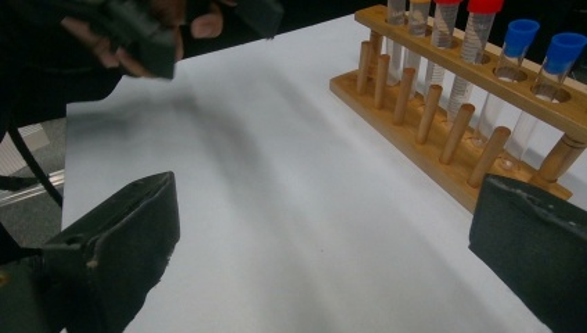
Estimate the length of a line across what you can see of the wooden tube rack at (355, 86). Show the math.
Physical size ≈ 23.0 cm
Edges: (346, 73), (566, 168)
Size in the image = √((566 − 346)² + (168 − 73)²) = 240 px
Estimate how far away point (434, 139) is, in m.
0.279
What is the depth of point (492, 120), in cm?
24.7
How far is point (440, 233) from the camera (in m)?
0.230
